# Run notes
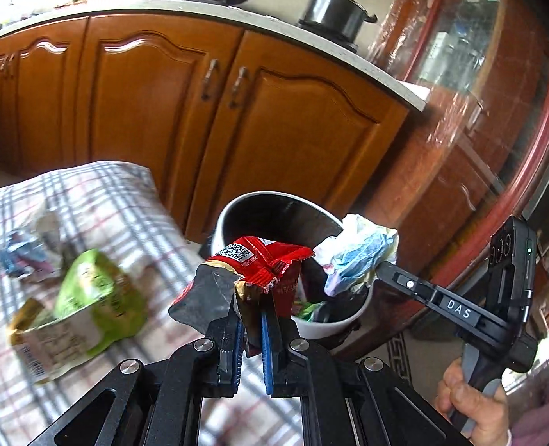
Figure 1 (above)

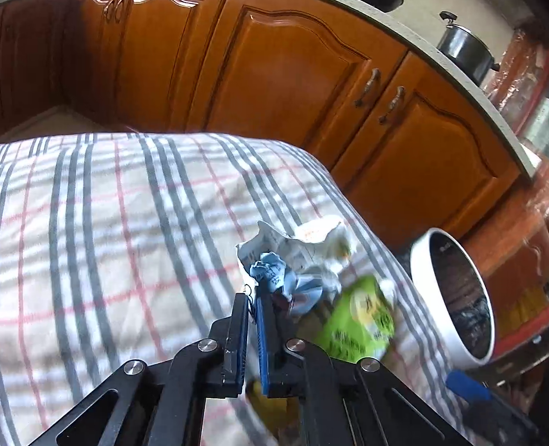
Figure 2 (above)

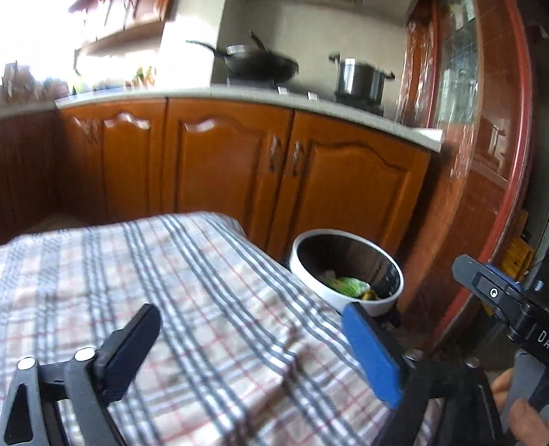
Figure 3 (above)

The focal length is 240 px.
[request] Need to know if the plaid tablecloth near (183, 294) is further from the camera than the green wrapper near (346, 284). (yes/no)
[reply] No.
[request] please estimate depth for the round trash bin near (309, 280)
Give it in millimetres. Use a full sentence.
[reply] From where the picture was taken, the round trash bin near (309, 280) is about 326 millimetres away.
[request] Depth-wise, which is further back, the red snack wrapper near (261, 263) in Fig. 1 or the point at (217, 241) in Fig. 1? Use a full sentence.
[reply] Given the red snack wrapper near (261, 263) in Fig. 1 and the point at (217, 241) in Fig. 1, the farther one from the lens is the point at (217, 241) in Fig. 1.
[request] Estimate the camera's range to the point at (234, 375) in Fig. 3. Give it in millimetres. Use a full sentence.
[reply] The estimated depth of the point at (234, 375) in Fig. 3 from the camera is 191 millimetres.
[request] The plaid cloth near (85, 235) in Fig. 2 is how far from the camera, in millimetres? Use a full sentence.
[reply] The plaid cloth near (85, 235) in Fig. 2 lies at roughly 112 millimetres from the camera.
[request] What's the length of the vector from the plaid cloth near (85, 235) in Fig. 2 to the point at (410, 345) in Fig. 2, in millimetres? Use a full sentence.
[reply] The 3D distance between the plaid cloth near (85, 235) in Fig. 2 and the point at (410, 345) in Fig. 2 comes to 252 millimetres.
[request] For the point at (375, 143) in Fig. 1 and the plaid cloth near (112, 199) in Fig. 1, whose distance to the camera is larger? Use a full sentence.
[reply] When the point at (375, 143) in Fig. 1 and the plaid cloth near (112, 199) in Fig. 1 are compared by camera distance, the farther is the point at (375, 143) in Fig. 1.
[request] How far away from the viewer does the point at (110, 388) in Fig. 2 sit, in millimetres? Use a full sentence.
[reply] The distance from the camera to the point at (110, 388) in Fig. 2 comes out to 45 millimetres.
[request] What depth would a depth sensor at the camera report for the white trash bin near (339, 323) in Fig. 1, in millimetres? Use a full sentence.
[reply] Relative to the camera, the white trash bin near (339, 323) in Fig. 1 sits at a depth of 205 millimetres.
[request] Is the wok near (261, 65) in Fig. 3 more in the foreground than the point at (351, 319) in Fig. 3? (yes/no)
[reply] No.
